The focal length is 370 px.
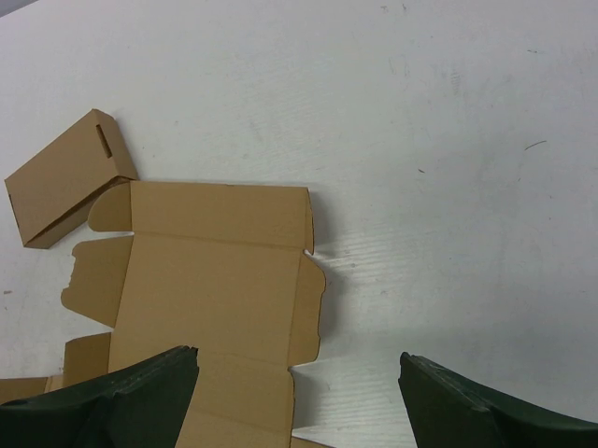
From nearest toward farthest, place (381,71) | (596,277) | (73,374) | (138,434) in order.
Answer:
(138,434), (596,277), (381,71), (73,374)

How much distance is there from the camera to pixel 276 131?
308 mm

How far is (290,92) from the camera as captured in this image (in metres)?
0.308

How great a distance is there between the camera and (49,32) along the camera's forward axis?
0.409m

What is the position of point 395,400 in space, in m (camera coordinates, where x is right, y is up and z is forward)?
(0.069, -0.125, 0.256)

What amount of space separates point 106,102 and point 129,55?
52mm

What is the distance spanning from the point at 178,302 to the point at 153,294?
0.090 feet

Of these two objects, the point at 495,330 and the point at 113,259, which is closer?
the point at 495,330

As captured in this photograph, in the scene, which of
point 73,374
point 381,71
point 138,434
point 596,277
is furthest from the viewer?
point 73,374

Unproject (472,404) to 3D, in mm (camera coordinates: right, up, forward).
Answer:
(39, -41, 82)

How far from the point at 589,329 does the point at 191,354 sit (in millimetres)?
242

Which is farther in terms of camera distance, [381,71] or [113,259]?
[113,259]

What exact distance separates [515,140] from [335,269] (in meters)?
0.155

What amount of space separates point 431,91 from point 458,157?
0.054m

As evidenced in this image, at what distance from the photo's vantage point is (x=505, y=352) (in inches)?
9.40

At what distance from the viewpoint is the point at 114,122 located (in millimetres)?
358

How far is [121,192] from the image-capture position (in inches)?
13.12

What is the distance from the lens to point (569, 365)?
227 mm

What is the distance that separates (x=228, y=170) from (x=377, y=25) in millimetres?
169

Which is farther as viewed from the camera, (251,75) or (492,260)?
(251,75)

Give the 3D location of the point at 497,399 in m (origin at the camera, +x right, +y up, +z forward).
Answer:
(0.045, -0.040, 0.082)

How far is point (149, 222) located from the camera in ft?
1.092

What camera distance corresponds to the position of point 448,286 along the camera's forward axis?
0.832 feet
